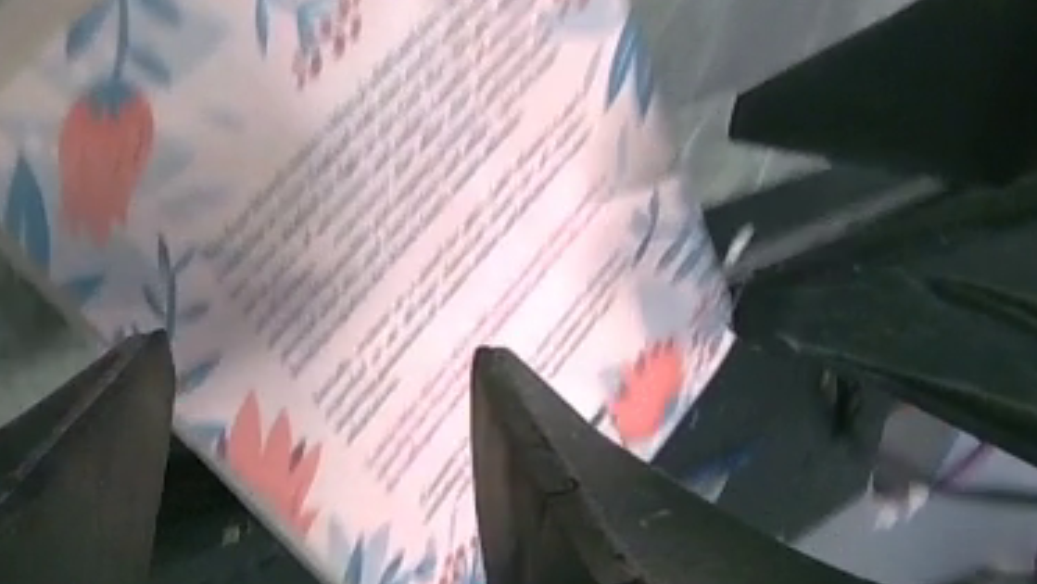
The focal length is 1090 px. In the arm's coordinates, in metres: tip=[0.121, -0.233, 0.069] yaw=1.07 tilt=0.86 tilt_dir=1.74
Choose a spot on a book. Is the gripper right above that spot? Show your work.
Book: pixel (318, 115)
Going straight down, the gripper lands at: (170, 275)
Error right in the picture ~ 0.031 m
Error up in the picture ~ 0.021 m
Picture right, in the arm's axes = (cos(yaw), sin(yaw)) = (cos(1.07), sin(1.07)) = (0.480, 0.877)
Picture up, in the arm's axes = (-sin(yaw), cos(yaw)) = (-0.877, 0.480)
Move = error right * picture right + error up * picture up = 0.031 * (0.480, 0.877) + 0.021 * (-0.877, 0.480) = (-0.004, 0.037) m
Goal = tip + move = (0.121, -0.233) + (-0.004, 0.037) = (0.117, -0.196) m
Length of the move = sqrt((-0.004)**2 + 0.037**2) = 0.037 m
Lined up (within 0.02 m)? 0.037 >= 0.02, so no
